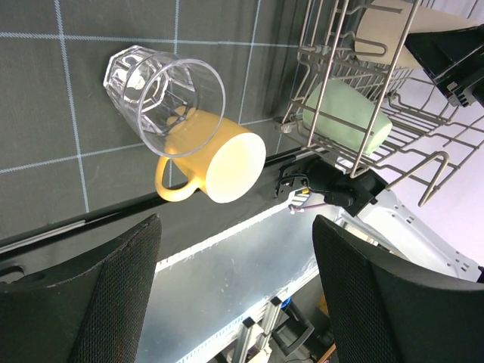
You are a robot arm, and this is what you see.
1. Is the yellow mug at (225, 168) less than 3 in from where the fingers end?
no
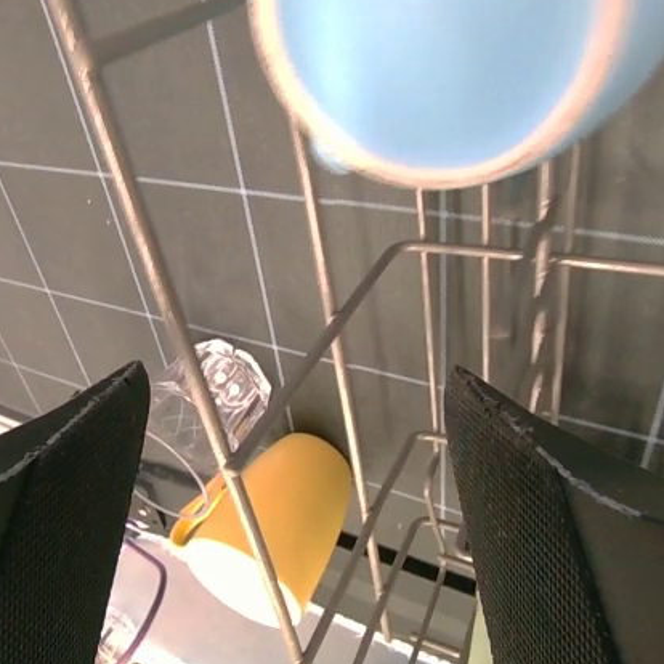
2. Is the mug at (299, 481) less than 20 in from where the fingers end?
yes
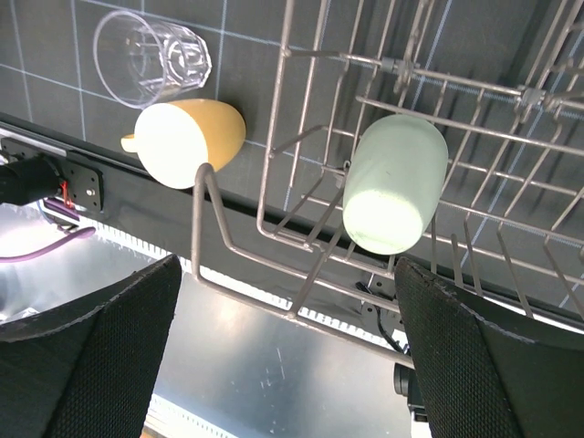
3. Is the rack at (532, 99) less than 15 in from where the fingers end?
yes
